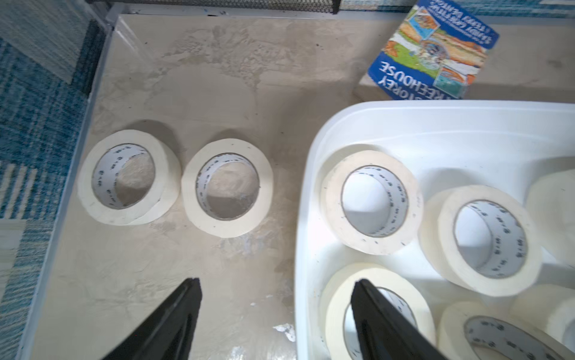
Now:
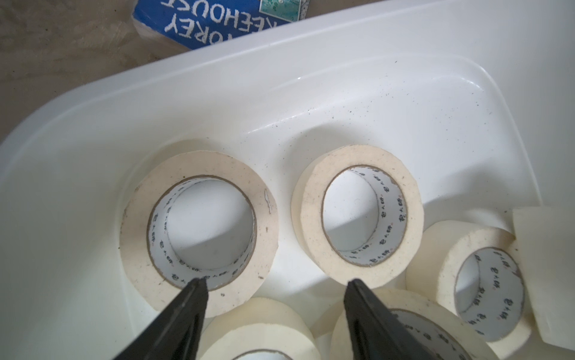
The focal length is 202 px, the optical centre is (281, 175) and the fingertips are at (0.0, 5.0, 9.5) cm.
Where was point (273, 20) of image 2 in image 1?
[441, 92]
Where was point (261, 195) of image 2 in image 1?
[415, 192]
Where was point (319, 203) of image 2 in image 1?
[454, 216]
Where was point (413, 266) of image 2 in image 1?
[522, 299]
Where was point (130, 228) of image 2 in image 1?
[335, 179]
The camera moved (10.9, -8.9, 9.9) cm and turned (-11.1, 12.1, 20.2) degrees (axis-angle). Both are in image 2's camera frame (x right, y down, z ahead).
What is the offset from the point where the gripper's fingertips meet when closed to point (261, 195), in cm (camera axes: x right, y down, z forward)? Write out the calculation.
Match in image 1: (415, 192)
Lens distortion: small
Corrected for the turn = (415, 192) rotated by (11.1, -12.1, -20.2) degrees = (355, 117)
Disparity in x = 355 − 261 = 94 px
Pixels from centre = 355 − 281 = 74 px
Depth = (focal length × move right − pixels from centre × move ahead) / disparity = (202 × 10.9 − 74 × 9.9) / 94 = (2201.8 − 732.6) / 94 = 1469.2 / 94 = 15.6 cm
Right of the camera ≈ -1.5 cm
Down from the camera ≈ 1.4 cm
Offset = (right, down, depth) − fingertips = (-1.5, 1.4, 15.6) − (0.0, 5.0, 9.5) = (-1.5, -3.6, 6.1) cm
If I closed now, would that point be between the fingertips? no
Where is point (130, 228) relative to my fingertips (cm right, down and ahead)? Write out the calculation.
Match in image 1: (335, 179)
Lens distortion: small
Corrected for the turn = (335, 179) rotated by (11.1, -12.1, -20.2) degrees = (284, 129)
Disparity in x = 284 − 130 = 154 px
Pixels from centre = 284 − 281 = 3 px
Depth = (focal length × move right − pixels from centre × move ahead) / disparity = (202 × 10.9 − 3 × 9.9) / 154 = (2201.8 − 29.7) / 154 = 2172.1 / 154 = 14.1 cm
Right of the camera ≈ -10.6 cm
Down from the camera ≈ 3.4 cm
Offset = (right, down, depth) − fingertips = (-10.6, 3.4, 14.1) − (0.0, 5.0, 9.5) = (-10.6, -1.6, 4.6) cm
If I closed now, would that point be between the fingertips? no
